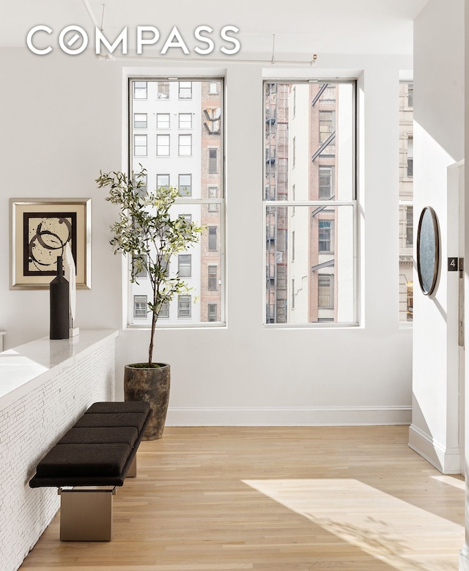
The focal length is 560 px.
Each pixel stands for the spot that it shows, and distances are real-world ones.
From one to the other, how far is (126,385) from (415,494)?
2.31 meters

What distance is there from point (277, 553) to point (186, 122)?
12.5ft

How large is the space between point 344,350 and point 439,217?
1.61m

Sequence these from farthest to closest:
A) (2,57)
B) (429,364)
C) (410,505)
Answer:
(2,57) → (429,364) → (410,505)

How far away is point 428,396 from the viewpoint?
4125mm

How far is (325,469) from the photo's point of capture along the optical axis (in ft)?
12.6

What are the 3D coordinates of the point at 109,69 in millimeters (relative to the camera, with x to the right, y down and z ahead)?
(-1090, -1886, 4926)

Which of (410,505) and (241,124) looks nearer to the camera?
(410,505)

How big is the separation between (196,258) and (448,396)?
8.11ft

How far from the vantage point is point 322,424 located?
502 cm

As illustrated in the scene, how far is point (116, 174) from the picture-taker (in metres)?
4.65

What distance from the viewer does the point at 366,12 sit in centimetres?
430

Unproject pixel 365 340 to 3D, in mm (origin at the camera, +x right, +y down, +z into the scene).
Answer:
(1170, 492, 5051)

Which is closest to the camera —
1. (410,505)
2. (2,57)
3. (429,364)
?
(410,505)

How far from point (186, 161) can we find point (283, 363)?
6.72 feet

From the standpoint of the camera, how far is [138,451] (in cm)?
424

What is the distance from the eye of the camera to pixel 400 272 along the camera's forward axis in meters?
5.17

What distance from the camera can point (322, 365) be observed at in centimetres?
505

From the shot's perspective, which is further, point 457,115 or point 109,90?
point 109,90

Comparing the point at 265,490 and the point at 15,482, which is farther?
the point at 265,490

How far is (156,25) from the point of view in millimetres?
4492

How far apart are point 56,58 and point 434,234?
3.49 metres

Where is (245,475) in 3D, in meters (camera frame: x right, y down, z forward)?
(0.07, 1.25, 3.72)
